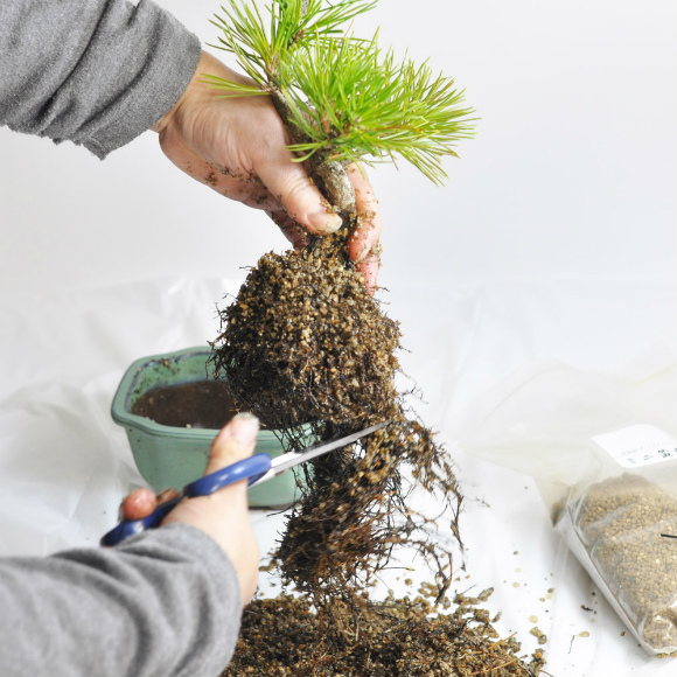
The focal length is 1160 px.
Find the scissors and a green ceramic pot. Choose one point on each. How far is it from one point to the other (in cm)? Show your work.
Scissors: pixel (230, 476), depth: about 56.3 cm
Green ceramic pot: pixel (183, 442), depth: about 80.2 cm
Gap across the image: about 5.5 cm
Depth gap = 80.2 - 56.3 = 23.9 cm
Total distance = sqrt(gap across the image^2 + depth gap^2) = sqrt(5.5^2 + 23.9^2) = 24.5 cm
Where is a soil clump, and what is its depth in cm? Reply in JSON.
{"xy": [323, 396], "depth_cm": 65.8}
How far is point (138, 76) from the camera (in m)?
0.70
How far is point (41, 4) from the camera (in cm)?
67.4
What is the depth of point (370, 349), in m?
0.66
